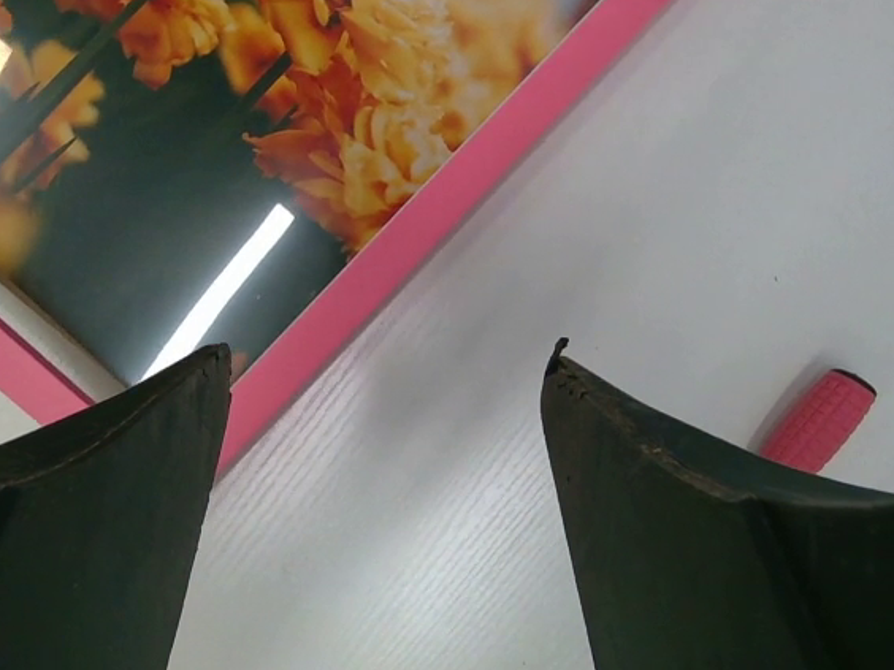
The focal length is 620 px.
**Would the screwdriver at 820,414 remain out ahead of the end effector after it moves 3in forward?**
No.

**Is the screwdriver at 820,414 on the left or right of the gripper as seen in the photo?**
Right.

